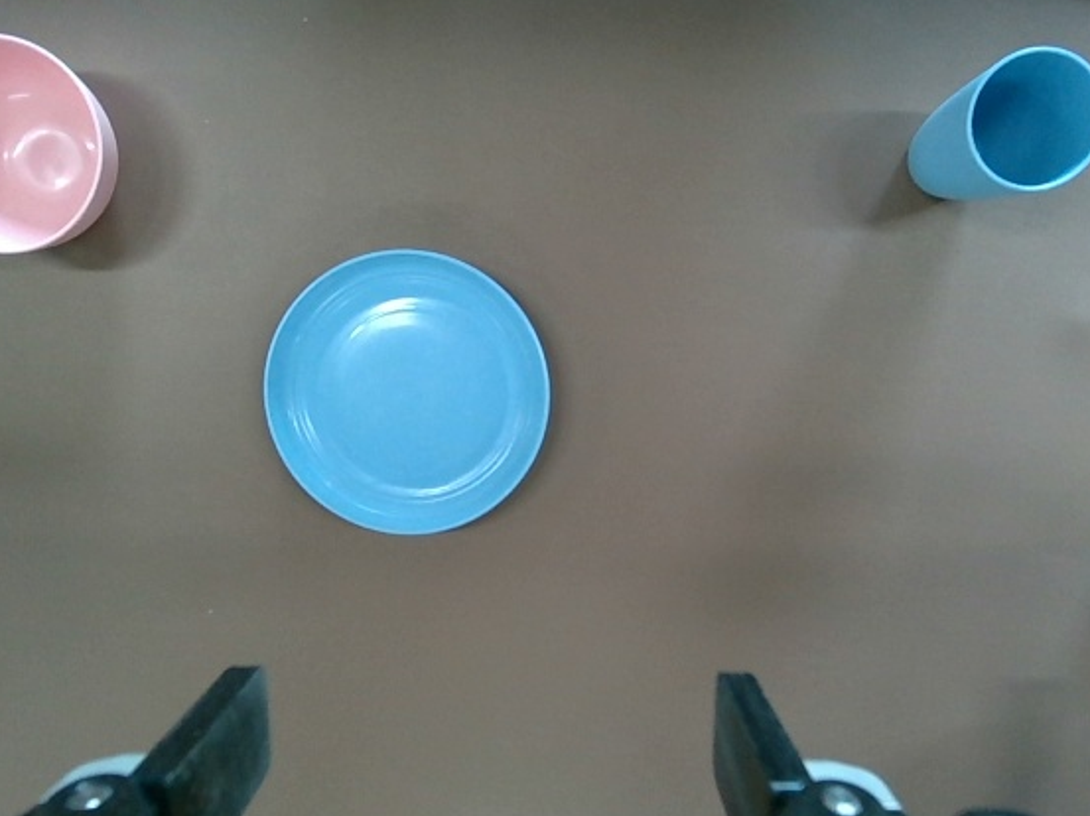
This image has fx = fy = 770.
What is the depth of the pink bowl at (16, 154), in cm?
48.8
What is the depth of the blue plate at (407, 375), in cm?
54.4
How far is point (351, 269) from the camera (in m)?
0.53
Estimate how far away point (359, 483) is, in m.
0.56
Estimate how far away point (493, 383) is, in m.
0.55
